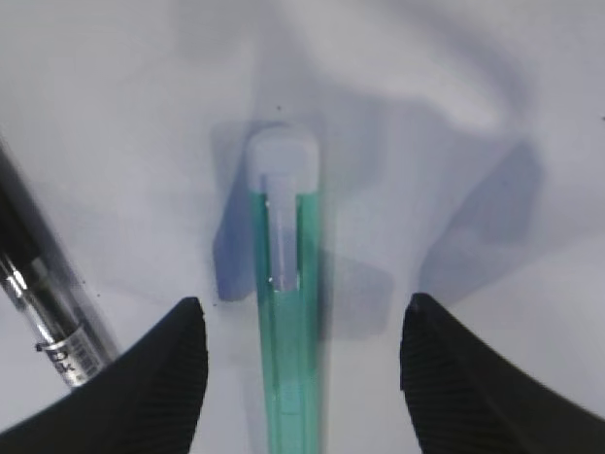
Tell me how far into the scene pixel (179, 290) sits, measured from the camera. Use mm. 132 mm.
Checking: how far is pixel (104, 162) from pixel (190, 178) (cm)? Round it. 2 cm.
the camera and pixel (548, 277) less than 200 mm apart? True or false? True.
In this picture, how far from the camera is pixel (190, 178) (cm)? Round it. 11 cm.
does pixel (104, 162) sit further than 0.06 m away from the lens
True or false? True.
